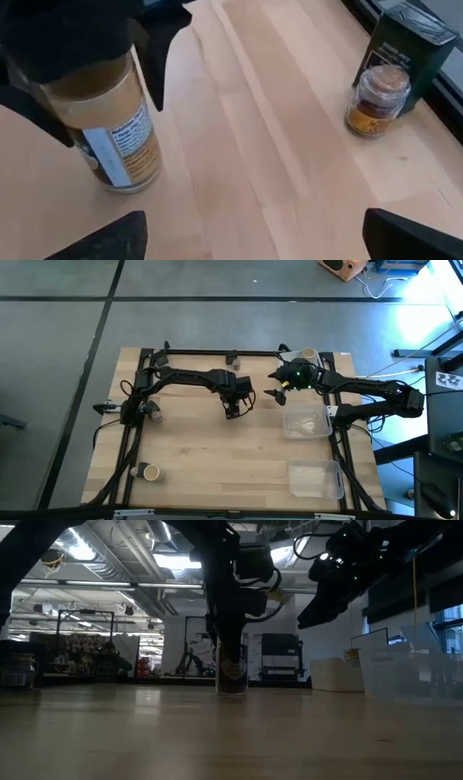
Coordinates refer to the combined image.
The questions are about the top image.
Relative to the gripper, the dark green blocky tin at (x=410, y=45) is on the right.
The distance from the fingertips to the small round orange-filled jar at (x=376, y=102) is 21.6 centimetres.
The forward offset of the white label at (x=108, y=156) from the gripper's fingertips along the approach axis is 12.8 centimetres.
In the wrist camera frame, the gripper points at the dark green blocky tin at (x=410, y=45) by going up.
